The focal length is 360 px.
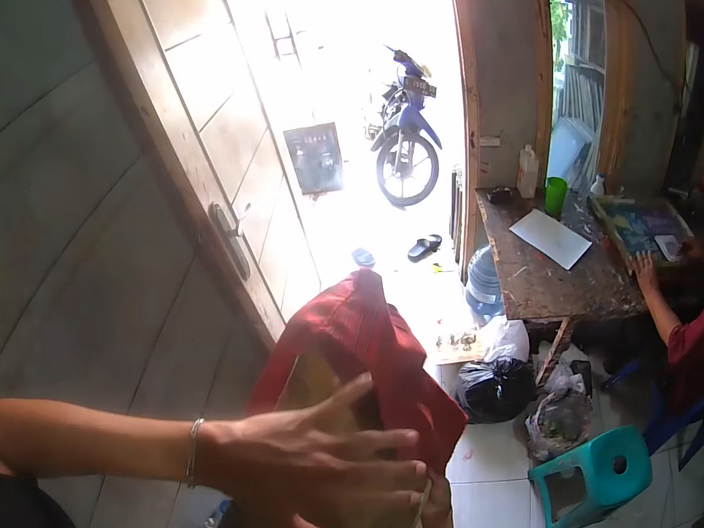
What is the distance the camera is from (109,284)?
2.245 ft

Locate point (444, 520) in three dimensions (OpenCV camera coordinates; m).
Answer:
(0.180, 0.441, 0.505)

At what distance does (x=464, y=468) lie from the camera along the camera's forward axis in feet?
4.28

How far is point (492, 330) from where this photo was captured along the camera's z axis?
1720mm

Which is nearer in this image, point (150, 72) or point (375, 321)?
point (375, 321)

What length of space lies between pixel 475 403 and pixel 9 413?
153.8 cm

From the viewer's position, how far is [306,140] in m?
3.09

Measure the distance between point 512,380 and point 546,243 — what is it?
590 mm

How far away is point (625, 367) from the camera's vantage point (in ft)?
4.23

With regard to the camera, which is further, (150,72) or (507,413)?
(507,413)

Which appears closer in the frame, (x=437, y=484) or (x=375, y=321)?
(x=375, y=321)

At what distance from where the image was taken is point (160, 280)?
2.790 feet

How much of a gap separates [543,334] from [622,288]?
710 mm

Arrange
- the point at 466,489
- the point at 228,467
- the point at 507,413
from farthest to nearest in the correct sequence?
the point at 507,413, the point at 466,489, the point at 228,467

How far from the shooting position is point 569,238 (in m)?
1.30

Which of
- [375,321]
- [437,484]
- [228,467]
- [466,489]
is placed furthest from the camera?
[466,489]

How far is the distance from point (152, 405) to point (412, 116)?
2730 mm

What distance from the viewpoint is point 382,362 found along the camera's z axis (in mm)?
308

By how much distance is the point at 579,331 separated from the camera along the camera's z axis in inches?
62.23

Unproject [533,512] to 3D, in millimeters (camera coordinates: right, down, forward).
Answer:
(821, 1022, 1130)

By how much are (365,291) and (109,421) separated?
0.25m

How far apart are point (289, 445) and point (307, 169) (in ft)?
10.70

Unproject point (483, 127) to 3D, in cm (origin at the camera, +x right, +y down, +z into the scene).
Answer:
(58.0, -58.5, 142.1)
